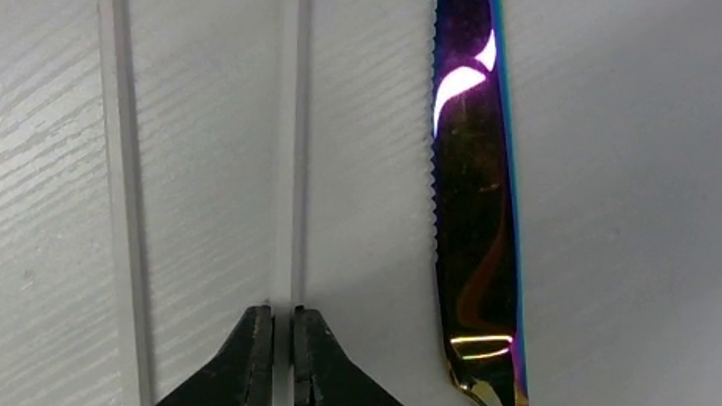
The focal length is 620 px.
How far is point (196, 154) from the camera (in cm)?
14.5
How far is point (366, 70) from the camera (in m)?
0.141
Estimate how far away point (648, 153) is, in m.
0.142
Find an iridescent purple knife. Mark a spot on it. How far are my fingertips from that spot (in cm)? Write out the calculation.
Where the fingertips would meet: at (282, 322), depth ≈ 14.9 cm
Iridescent purple knife: at (472, 139), depth ≈ 13.9 cm
Ahead = object depth − fingertip depth = 13.9 − 14.9 = -1.0 cm
Right of the fingertips ≈ 4.3 cm
Down from the fingertips ≈ -4.3 cm
Straight-line distance = √(ahead² + right² + down²) = √((-1.0)² + 4.3² + (-4.3)²) = 6.2 cm
